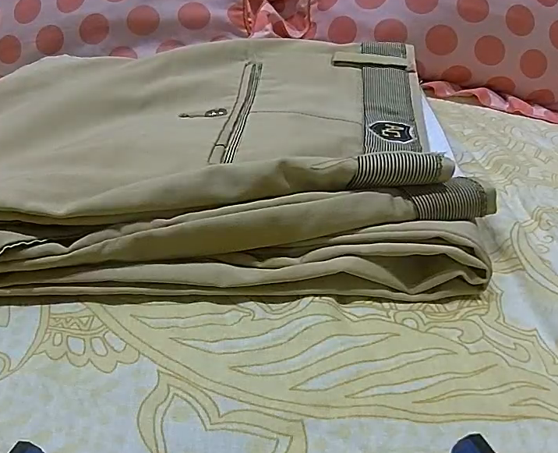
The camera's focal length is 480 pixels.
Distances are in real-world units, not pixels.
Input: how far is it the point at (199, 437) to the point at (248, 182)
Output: 3.4 inches
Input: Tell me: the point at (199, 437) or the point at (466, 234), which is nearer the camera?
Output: The point at (199, 437)
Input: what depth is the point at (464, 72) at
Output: 15.7 inches
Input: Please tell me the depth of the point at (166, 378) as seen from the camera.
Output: 5.1 inches
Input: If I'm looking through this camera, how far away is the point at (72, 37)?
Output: 15.3 inches
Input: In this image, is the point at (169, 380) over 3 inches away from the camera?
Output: Yes
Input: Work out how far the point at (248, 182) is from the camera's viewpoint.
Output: 6.4 inches
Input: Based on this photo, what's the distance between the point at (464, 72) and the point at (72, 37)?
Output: 13.9 inches
